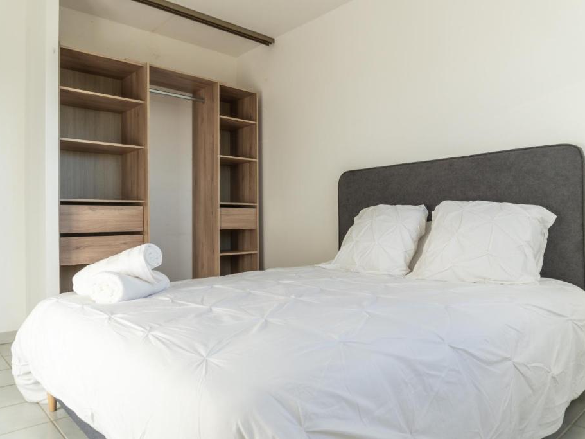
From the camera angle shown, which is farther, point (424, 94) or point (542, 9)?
point (424, 94)

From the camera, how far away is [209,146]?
3975 mm

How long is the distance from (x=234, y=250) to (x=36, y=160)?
1861 mm

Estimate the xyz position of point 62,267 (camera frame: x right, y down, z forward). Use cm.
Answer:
(-179, 38, 349)

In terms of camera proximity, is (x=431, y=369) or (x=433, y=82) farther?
(x=433, y=82)

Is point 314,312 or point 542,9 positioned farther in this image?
point 542,9

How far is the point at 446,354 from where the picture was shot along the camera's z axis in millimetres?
1240

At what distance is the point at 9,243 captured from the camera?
327 cm

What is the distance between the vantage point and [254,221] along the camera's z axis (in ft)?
13.7

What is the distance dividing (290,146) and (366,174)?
1.00 m

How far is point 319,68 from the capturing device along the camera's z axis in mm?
3708

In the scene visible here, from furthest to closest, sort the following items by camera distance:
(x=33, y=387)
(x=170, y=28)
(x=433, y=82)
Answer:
(x=170, y=28) → (x=433, y=82) → (x=33, y=387)

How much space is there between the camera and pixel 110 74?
362 centimetres

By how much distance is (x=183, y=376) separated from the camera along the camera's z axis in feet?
3.32

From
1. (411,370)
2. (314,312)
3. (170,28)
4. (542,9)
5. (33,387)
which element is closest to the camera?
(411,370)

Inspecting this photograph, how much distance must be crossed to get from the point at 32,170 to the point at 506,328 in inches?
126

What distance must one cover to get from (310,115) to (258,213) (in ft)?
3.44

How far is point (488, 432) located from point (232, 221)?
3006 millimetres

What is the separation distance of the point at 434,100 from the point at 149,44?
2.58 meters

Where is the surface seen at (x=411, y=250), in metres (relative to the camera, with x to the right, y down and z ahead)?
(0.68, 0.18, 2.56)

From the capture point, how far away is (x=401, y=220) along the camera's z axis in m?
2.63

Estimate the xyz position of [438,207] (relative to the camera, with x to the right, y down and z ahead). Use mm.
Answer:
(834, -70, 2554)

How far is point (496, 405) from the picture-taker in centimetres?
130
